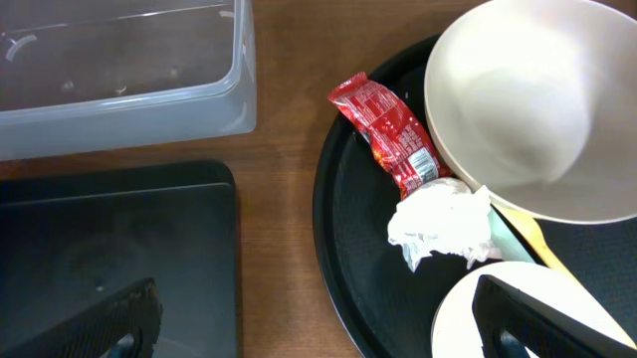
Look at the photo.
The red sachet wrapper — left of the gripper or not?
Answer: no
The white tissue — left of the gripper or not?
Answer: no
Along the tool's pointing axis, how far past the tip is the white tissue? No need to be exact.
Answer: approx. 0.14 m
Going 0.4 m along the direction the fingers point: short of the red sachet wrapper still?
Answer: no
